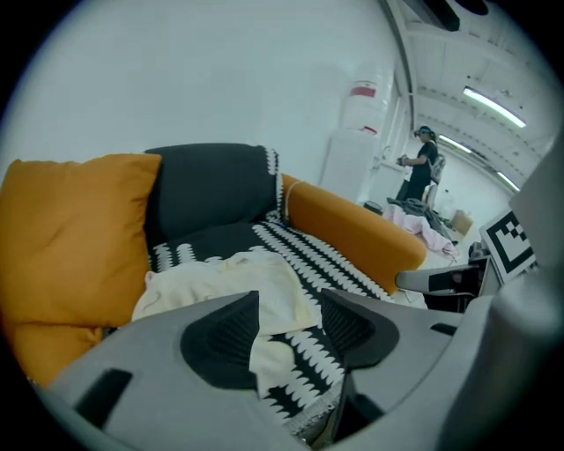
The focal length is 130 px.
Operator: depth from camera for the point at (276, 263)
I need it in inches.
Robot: approximately 12.9 in
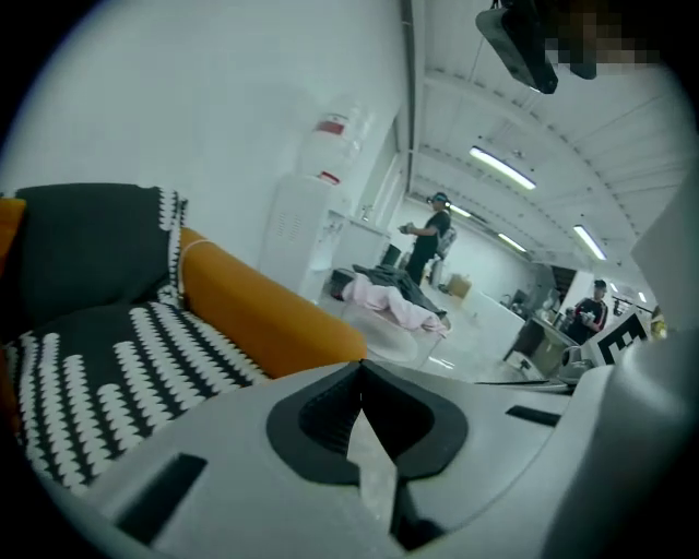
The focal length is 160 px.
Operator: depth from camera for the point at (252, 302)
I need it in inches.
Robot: approximately 10.2 in
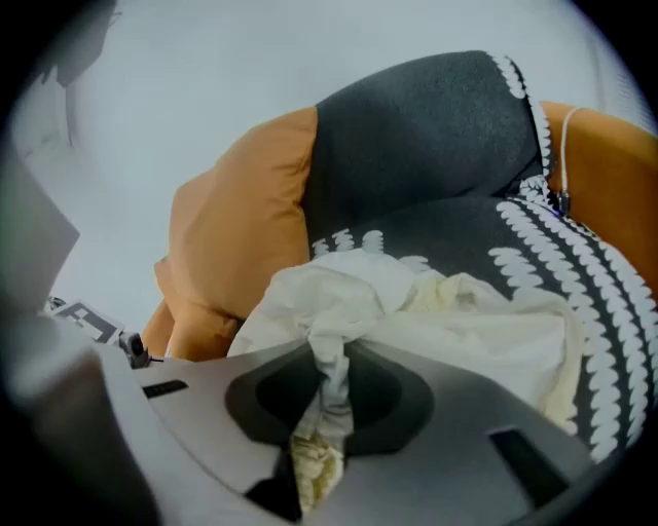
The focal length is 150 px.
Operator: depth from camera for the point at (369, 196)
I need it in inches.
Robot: approximately 11.8 in
